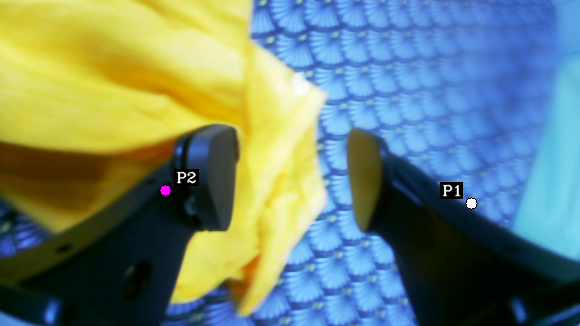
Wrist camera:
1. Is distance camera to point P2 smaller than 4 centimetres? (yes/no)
no
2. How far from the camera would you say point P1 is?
24.0 centimetres
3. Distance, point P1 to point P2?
27.1 centimetres
